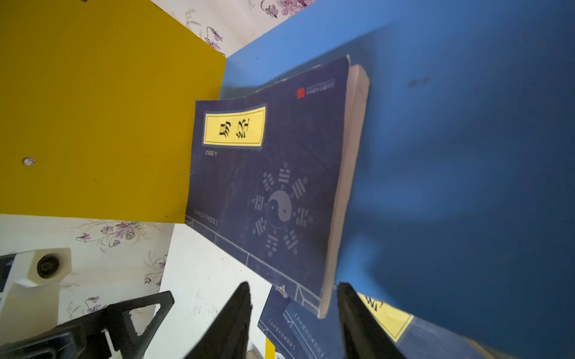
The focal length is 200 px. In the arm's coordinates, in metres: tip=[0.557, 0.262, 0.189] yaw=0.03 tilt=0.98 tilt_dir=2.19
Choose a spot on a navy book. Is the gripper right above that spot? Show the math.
Navy book: at (273, 186)
Going straight down, the gripper lands at: (311, 286)
Error right in the image ≈ -0.025 m
Error up in the image ≈ 0.056 m
Image right, in the arm's axes = (cos(yaw), sin(yaw)) = (cos(0.03), sin(0.03)) = (1.000, 0.030)
Image up, in the arm's axes = (-sin(yaw), cos(yaw)) = (-0.030, 1.000)
Move = error right × image right + error up × image up = -0.025 × (1.000, 0.030) + 0.056 × (-0.030, 1.000) = (-0.027, 0.055) m
Target = tip + move = (0.557, 0.262) + (-0.027, 0.055) = (0.530, 0.317) m
Distance to move = √((-0.027)² + 0.055²) = 0.061 m
Lined up (within 0.02 m)? 0.061 ≥ 0.02, so no
